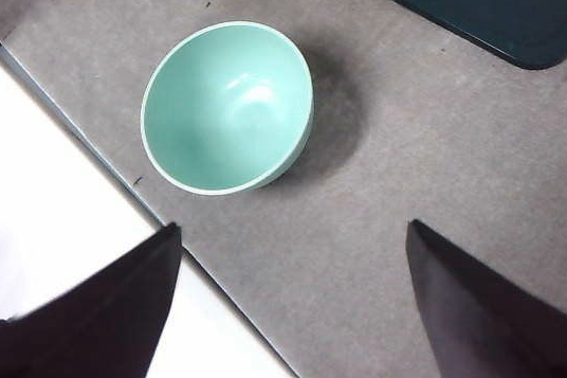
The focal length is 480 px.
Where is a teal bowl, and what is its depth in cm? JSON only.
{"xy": [226, 108], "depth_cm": 36.4}
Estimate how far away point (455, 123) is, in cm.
31.8
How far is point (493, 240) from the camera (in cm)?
29.0
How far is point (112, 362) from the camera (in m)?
0.087
